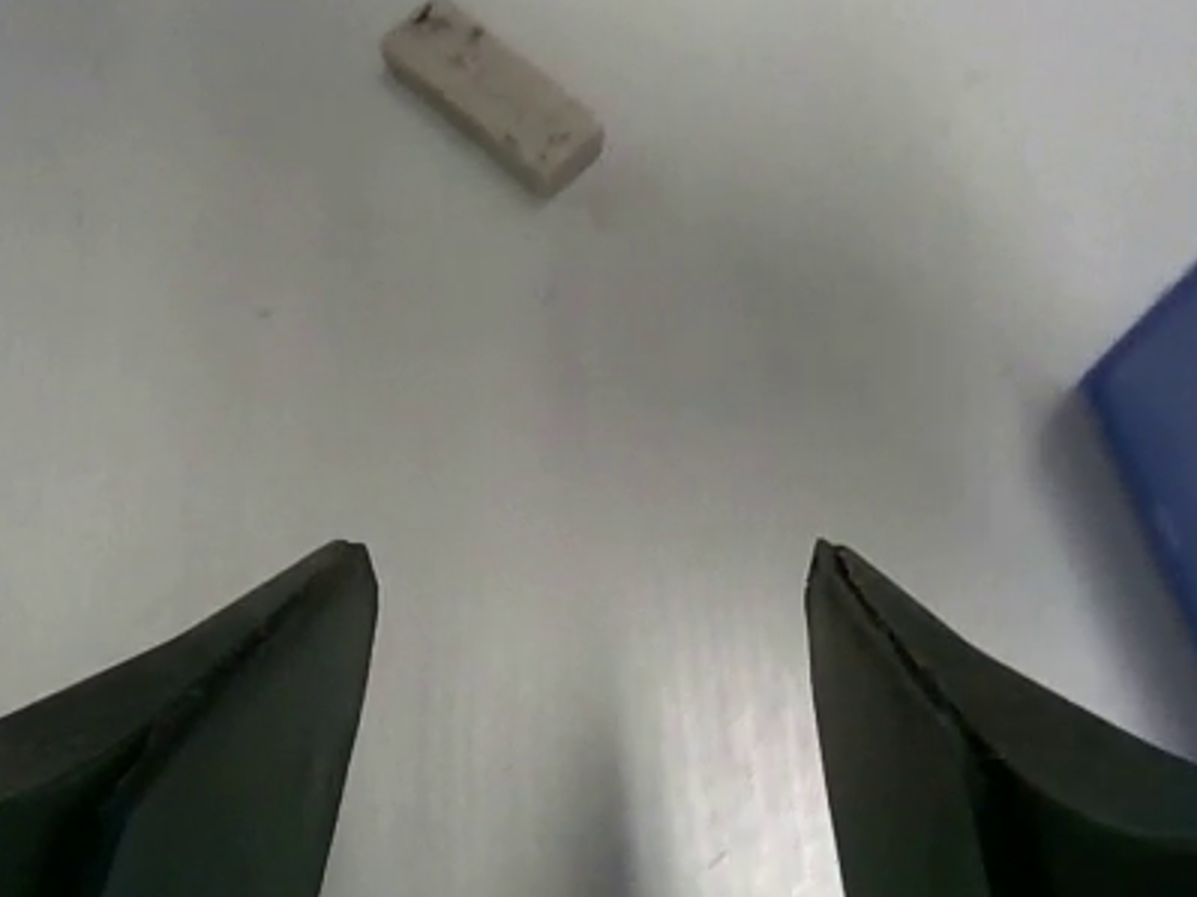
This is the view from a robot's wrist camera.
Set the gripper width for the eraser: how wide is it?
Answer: Approximately 0.9 inches.
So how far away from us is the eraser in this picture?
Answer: Approximately 10.7 inches.
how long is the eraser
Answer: Approximately 2.2 inches.
